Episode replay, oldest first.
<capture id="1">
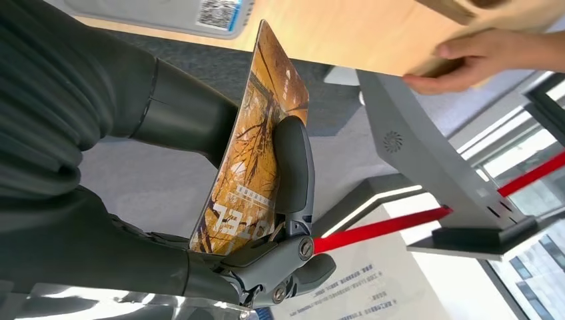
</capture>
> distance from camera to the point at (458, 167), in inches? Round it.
41 inches
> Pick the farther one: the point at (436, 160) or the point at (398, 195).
the point at (398, 195)
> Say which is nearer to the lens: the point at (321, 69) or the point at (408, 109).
the point at (408, 109)
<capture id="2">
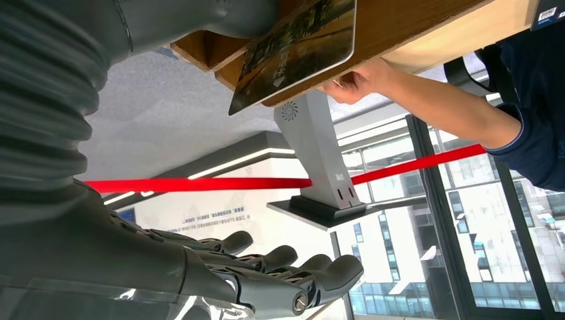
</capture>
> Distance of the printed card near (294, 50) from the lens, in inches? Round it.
4 inches
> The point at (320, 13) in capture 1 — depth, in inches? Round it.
10 inches
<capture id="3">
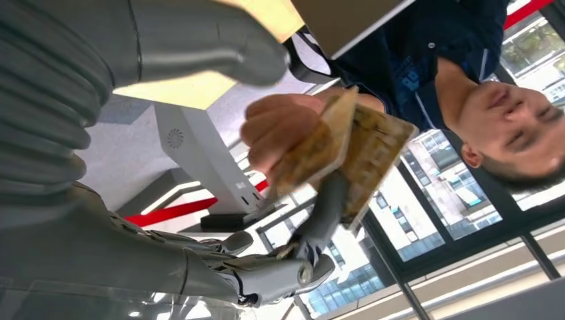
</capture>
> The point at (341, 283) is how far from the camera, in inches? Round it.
134 inches
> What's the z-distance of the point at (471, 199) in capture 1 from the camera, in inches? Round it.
37 inches
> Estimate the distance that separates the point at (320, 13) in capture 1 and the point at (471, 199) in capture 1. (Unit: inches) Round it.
37 inches
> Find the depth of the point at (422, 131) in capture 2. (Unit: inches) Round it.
120 inches
